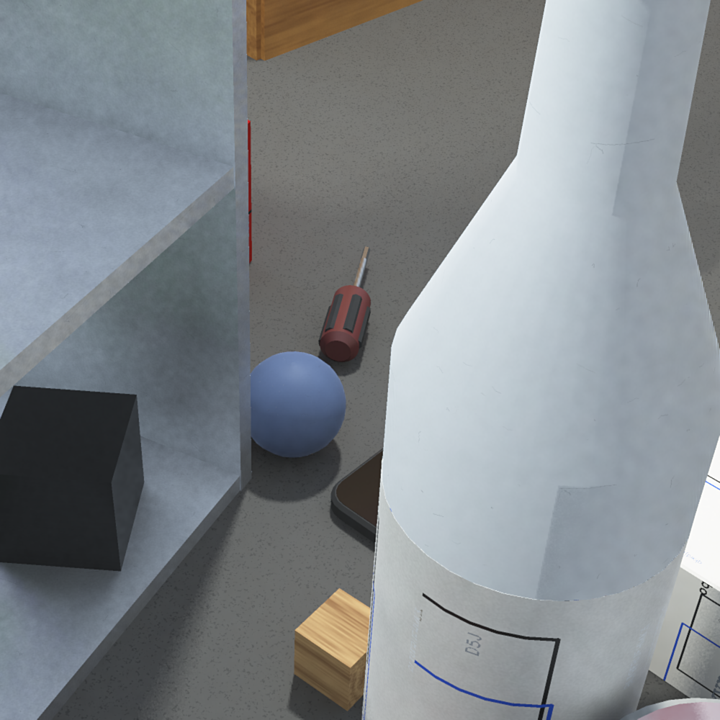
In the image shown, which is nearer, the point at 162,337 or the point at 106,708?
the point at 106,708

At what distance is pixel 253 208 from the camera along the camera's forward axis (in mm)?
671

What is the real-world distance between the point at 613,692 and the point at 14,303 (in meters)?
0.190

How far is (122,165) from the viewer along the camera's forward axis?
417 mm

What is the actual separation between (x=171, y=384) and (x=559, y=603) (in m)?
0.245

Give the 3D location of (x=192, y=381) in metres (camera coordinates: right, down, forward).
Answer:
(-0.063, 0.008, 0.491)

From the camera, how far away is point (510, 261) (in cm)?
25.7

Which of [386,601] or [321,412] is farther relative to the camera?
[321,412]

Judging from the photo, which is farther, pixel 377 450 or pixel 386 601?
pixel 377 450

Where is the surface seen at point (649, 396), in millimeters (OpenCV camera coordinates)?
(58, 7, 260)

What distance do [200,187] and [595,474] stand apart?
19.3cm

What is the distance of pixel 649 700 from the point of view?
0.447 meters

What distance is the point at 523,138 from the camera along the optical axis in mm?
253

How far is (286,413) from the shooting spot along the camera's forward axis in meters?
0.503

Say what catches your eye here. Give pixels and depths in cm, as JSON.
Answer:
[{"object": "screwdriver", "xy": [347, 318], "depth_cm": 57.4}, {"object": "ball", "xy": [295, 404], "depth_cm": 50.3}]

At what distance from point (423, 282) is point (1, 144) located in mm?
255

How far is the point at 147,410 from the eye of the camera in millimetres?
513

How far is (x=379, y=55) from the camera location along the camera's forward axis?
0.811 meters
